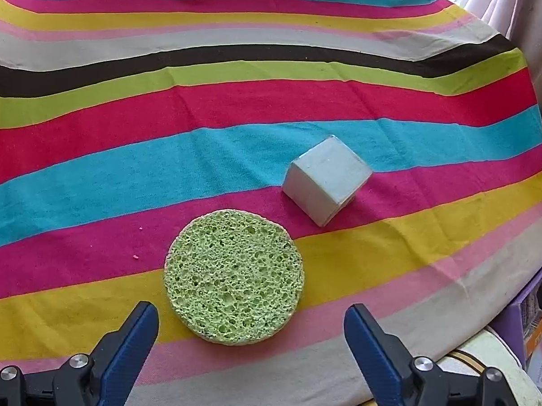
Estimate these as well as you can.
- If a spotlight crossed the photo starting at the left edge, would it light the striped cloth at pixel (114,95) after or before lighting the centre?
- before
- If one arm comes in from the left edge of the photo and another from the right, which arm is farther from the striped cloth at pixel (114,95), right or left?
- right
